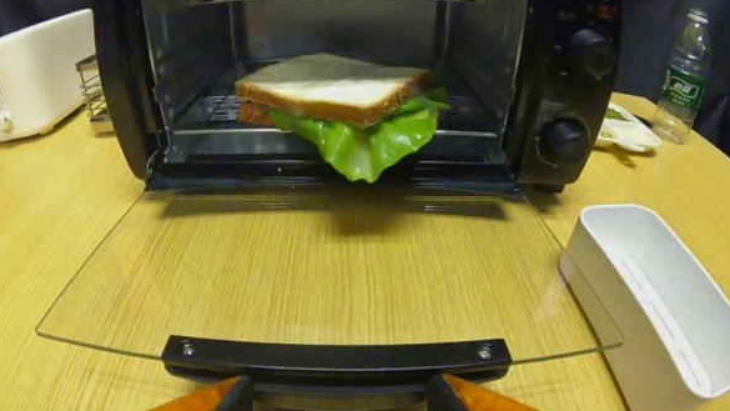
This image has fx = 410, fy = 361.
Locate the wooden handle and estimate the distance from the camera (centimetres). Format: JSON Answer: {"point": null, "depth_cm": null}
Give a pixel on the white toaster, and its distance along the optical axis in centimetres. Format: JSON Answer: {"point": [26, 73], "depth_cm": 32.5}
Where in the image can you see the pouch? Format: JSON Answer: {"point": null}
what depth is point (438,269) at
I need it in centimetres. Format: JSON Answer: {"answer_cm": 24.2}
Depth reading at point (372,134)? I need it in centimetres. Format: JSON Answer: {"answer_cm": 22.6}
Point (436,138) and the dark handle at pixel (336,357): distance? I need it in centimetres. Format: JSON Answer: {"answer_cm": 19.4}
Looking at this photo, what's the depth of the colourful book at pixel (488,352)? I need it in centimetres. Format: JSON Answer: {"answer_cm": null}
